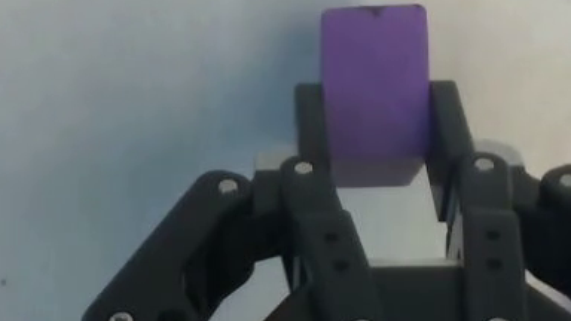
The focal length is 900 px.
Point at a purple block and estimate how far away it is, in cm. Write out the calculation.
Position in the image: (373, 48)
Edge pixels: (373, 7), (378, 171)
Size in the image = √((378 - 373)² + (171 - 7)²) = 164 px
Real size ≈ 3.9 cm
Depth = focal length · real size / size in the image = 900 · 3.9 / 164 = 21.4 cm
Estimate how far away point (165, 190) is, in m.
0.331
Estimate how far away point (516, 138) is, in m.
0.312
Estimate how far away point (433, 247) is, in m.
0.341
